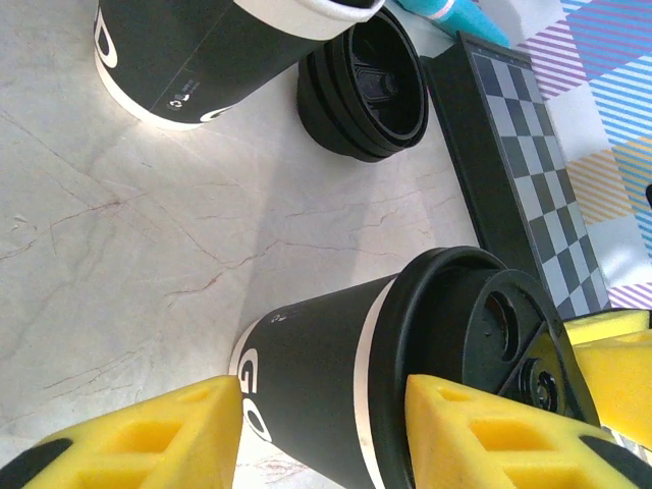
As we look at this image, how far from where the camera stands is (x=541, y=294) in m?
0.119

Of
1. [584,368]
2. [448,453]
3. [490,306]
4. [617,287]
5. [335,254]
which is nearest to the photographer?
[448,453]

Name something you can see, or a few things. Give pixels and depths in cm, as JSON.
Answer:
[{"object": "cup", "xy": [326, 371], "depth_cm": 11.3}, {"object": "lid", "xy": [479, 336], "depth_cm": 9.7}]

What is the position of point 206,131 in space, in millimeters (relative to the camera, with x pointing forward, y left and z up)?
(206, 59, 59)

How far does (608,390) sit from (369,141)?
16.4cm

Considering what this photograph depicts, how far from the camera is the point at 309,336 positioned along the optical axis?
128 millimetres

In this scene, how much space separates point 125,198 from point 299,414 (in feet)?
0.383

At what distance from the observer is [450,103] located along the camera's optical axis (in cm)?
36.4

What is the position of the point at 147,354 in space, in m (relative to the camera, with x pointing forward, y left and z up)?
(0.163, 0.071, -0.044)

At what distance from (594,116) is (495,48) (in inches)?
7.93

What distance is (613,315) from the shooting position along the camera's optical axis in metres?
0.183

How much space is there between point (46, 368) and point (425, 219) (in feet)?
0.860

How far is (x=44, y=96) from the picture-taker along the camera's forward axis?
160mm

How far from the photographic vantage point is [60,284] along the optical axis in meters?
0.149

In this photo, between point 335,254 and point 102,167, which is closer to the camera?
point 102,167

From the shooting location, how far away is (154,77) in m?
0.154

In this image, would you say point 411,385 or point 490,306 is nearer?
point 411,385

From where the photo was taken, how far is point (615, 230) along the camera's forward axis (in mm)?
506
